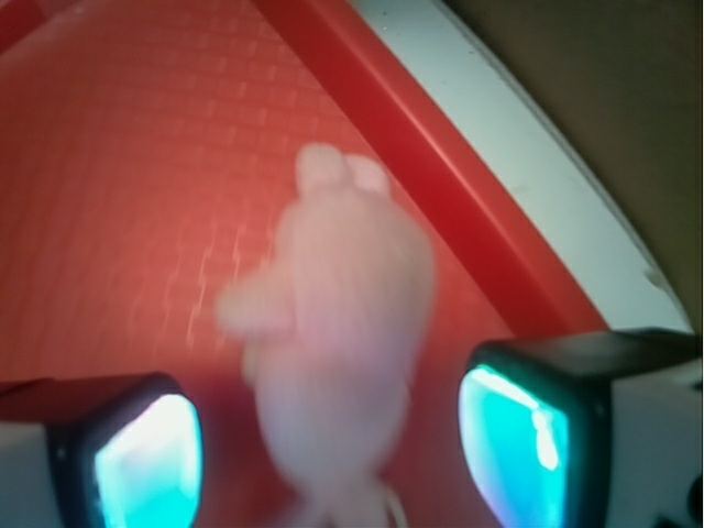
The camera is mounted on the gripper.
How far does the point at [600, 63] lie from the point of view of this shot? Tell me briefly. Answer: The scene depth at the point at [600, 63] is 3.8 in.
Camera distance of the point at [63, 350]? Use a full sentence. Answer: Measured from the camera, the point at [63, 350] is 3.6 in away.
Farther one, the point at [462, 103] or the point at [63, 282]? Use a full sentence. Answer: Depth comparison of the point at [462, 103] and the point at [63, 282]: the farther is the point at [462, 103].
